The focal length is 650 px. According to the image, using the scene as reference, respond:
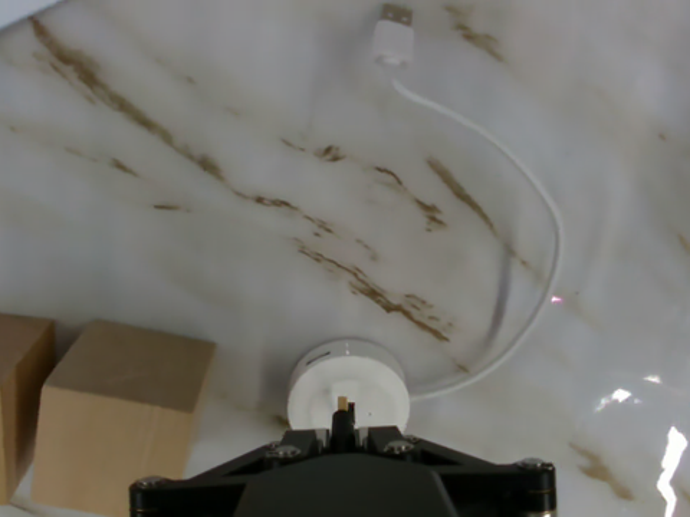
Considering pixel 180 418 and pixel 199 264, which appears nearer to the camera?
pixel 180 418

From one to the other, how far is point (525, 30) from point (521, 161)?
5.5 centimetres

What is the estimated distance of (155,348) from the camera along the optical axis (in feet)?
0.984

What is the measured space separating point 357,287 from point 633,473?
0.624ft

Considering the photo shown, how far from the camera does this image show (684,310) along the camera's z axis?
1.050 ft

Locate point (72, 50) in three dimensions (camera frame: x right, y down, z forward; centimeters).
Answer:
(-11.0, -8.4, 26.6)

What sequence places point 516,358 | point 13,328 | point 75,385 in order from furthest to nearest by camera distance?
point 516,358 > point 13,328 > point 75,385

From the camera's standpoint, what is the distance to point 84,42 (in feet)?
0.870

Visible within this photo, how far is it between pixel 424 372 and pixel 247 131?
0.147m

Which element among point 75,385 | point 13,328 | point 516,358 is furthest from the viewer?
point 516,358

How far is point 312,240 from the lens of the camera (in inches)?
11.80

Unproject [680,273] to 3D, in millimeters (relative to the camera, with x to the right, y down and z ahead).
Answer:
(162, 7, 313)

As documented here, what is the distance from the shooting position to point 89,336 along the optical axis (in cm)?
29.5

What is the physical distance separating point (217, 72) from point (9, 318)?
0.151 metres

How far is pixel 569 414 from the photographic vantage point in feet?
1.115

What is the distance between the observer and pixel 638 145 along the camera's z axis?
289 millimetres

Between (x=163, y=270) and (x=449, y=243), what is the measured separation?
0.439 feet

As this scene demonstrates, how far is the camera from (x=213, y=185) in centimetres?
28.9

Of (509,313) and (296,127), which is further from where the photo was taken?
(509,313)

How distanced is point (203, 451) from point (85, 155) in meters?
0.161

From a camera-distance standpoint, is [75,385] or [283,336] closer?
[75,385]

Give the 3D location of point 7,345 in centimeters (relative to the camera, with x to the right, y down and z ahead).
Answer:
(-14.6, 3.8, 28.3)

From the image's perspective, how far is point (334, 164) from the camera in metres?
0.287
